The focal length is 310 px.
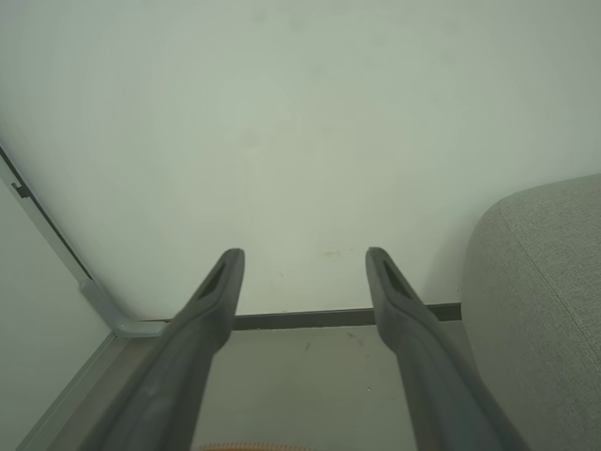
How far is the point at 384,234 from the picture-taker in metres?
0.61

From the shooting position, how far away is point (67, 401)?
0.74 m

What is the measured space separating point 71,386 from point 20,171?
539 mm

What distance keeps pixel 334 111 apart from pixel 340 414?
56.1 cm

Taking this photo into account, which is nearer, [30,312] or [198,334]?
[198,334]

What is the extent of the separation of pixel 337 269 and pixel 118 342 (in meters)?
0.71

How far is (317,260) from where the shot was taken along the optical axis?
2.230 ft

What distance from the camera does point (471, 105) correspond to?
1.509 ft

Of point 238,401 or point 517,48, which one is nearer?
point 517,48

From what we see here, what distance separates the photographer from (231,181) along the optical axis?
0.62 meters

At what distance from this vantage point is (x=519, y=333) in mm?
292

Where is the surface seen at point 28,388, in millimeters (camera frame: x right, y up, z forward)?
(-625, -371, 678)

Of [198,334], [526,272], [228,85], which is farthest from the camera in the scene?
[228,85]

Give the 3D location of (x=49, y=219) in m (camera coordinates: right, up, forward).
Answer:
(-0.629, 0.015, 0.789)

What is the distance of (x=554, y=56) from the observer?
1.327 ft

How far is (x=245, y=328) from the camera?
85.3 cm

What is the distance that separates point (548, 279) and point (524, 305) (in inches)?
1.39

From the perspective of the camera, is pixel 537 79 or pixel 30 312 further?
pixel 30 312

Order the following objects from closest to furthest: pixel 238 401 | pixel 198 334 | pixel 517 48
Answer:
pixel 198 334 < pixel 517 48 < pixel 238 401

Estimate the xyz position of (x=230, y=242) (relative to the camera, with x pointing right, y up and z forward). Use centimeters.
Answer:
(-15.8, -3.8, 70.6)

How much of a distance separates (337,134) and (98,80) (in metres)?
0.44

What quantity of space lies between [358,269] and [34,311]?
2.518ft

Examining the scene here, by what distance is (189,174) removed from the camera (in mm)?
638
